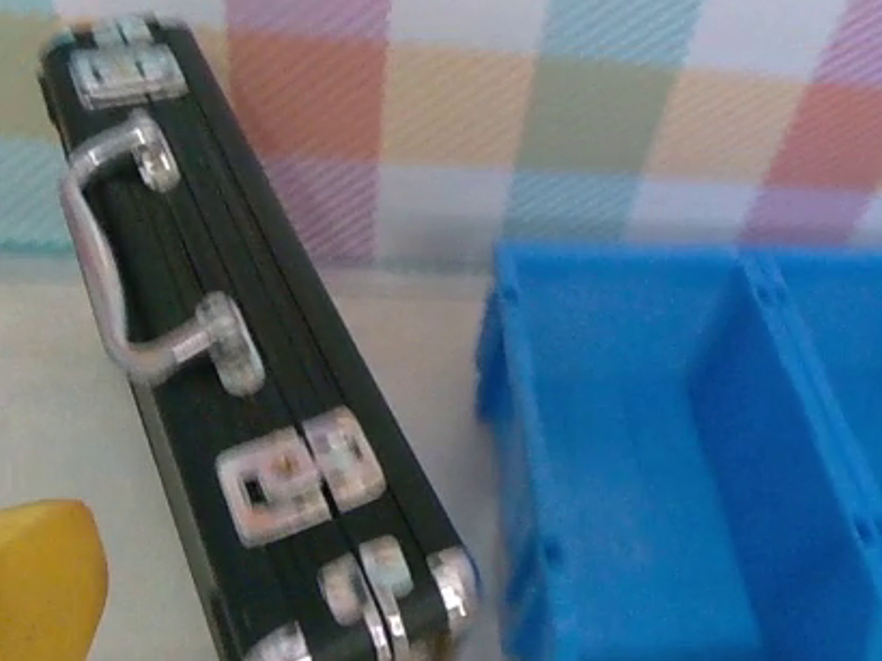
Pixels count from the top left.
Break down the path from the hand to the black latched case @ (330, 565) into its three gripper-frame parts. (Unit: inches)
=> Move 1.9 inches to the left, 4.1 inches down and 3.6 inches forward.
